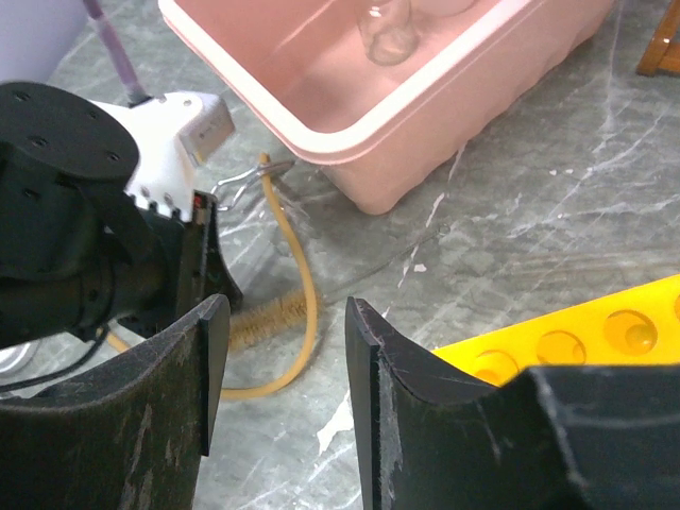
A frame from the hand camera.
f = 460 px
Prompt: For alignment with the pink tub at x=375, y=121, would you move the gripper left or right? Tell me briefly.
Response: Hmm, right.

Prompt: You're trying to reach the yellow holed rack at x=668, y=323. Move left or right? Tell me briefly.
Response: Going by the photo, right.

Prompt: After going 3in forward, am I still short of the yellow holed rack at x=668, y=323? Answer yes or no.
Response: No.

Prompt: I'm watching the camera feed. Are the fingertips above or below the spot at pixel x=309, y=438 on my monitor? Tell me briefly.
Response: The fingertips appear above the spot at pixel x=309, y=438 in the photo.

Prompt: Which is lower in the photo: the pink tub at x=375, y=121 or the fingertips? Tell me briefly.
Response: In the photo, the fingertips appear lower than the pink tub at x=375, y=121.

